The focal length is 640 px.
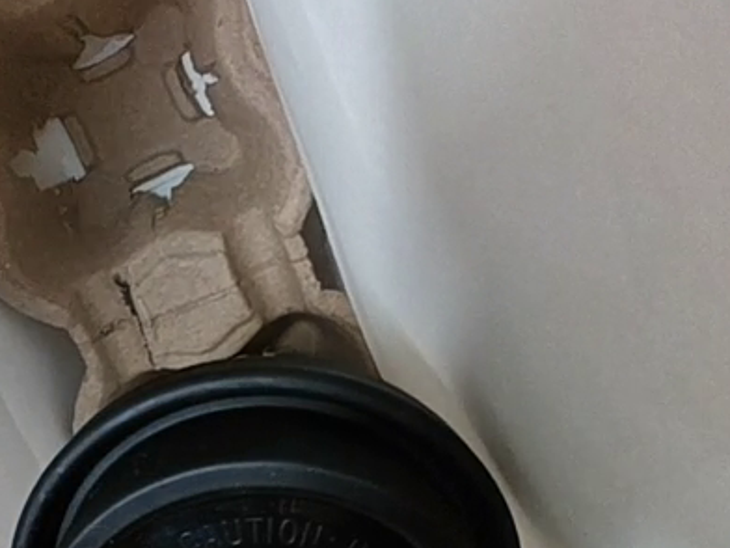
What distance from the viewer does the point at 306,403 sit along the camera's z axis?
0.292ft

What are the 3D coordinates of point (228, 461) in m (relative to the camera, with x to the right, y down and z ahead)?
(-0.017, 0.023, 0.076)

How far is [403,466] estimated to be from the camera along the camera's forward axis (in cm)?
8.7

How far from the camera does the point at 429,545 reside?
7.9cm

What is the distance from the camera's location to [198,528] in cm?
7.6

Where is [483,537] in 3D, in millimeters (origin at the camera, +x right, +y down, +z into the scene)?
(20, 41, 95)

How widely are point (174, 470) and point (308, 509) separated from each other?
0.018 metres

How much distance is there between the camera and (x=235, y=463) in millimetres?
76

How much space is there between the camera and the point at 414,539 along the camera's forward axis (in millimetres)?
79

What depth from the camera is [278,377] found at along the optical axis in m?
0.088

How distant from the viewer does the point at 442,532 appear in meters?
0.080
